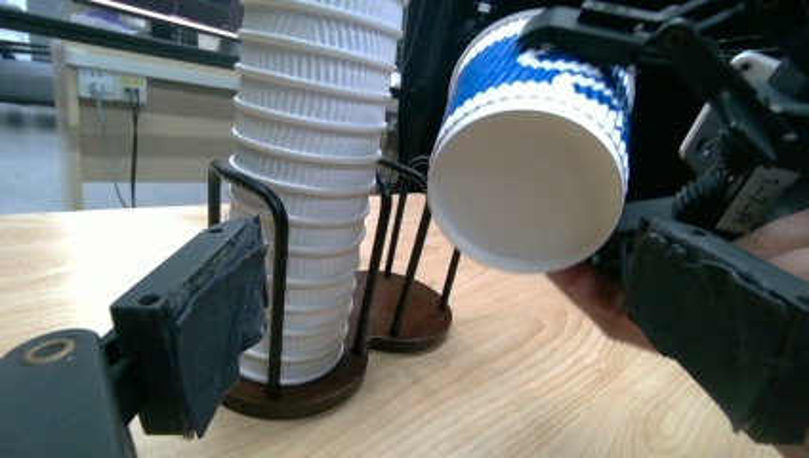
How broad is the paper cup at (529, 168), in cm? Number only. 5.3
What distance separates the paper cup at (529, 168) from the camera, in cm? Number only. 11.6
